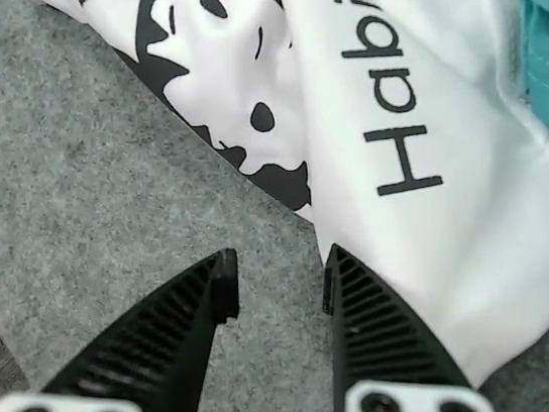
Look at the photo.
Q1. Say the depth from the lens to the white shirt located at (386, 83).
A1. About 0.117 metres from the camera.

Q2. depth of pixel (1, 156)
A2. I'd estimate 0.216 metres.

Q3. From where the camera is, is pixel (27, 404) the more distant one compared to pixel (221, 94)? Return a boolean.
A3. False

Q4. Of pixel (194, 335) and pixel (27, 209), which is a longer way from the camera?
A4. Pixel (27, 209) is more distant.

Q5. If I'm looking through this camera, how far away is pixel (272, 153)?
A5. The depth is 0.149 metres.

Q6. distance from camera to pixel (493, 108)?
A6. Depth: 0.131 metres.

